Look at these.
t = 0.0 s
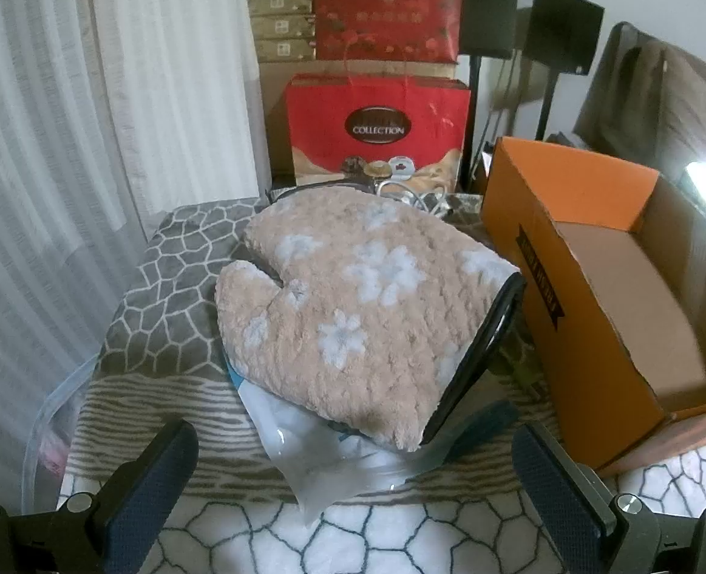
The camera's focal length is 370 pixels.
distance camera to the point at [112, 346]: 27.1 centimeters
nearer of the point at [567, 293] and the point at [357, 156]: The point at [567, 293]
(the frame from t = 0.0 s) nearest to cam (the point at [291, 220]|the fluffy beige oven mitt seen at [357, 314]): The fluffy beige oven mitt seen at [357, 314]
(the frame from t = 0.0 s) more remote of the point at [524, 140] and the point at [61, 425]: The point at [61, 425]
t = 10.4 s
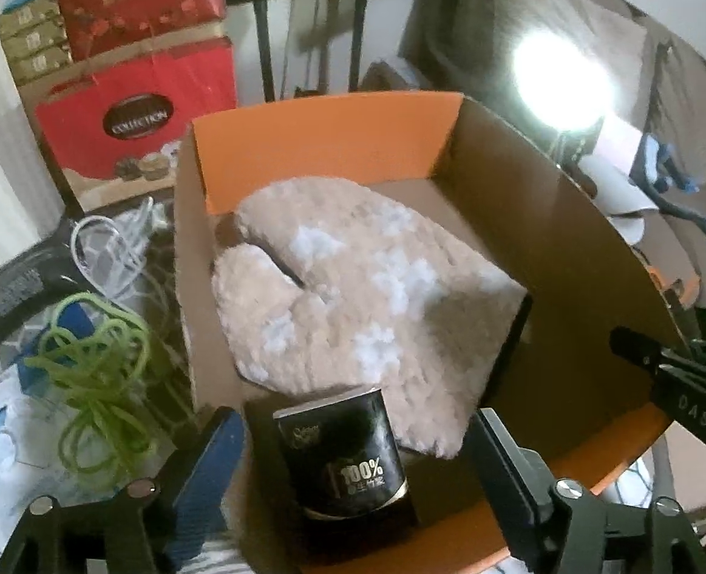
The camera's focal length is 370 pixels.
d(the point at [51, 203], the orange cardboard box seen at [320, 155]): 60.5 centimeters
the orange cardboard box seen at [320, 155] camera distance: 29.6 centimeters
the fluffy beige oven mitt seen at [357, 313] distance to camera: 20.7 centimeters
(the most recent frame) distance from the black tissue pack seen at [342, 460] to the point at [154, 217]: 26.0 centimeters
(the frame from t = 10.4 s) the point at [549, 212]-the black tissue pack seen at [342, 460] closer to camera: The black tissue pack seen at [342, 460]
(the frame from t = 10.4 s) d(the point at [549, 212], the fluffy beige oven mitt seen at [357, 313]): 17.1 centimeters
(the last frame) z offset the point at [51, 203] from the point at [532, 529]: 47.8 centimeters
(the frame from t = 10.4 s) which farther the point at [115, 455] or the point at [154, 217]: The point at [154, 217]
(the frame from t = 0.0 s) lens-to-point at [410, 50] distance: 60.2 centimeters
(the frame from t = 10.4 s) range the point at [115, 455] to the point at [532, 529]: 19.1 centimeters
